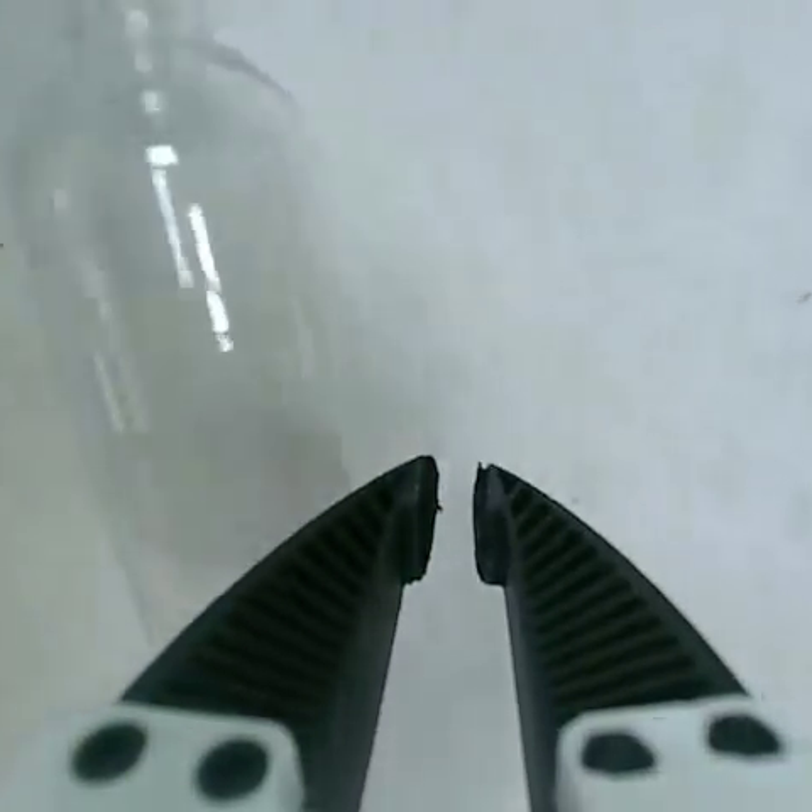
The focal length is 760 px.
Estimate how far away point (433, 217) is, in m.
0.13
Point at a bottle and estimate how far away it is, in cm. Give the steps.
Location: (178, 286)
Edges: (49, 335), (326, 282)
Size in the image = √((326 - 49)² + (335 - 282)²) = 282 px
Actual size ≈ 5.3 cm
Distance from the camera = focal length × actual size / size in the image = 760 × 5.3 / 282 = 14.3 cm
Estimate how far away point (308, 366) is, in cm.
14.1
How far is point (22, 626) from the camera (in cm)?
16.6
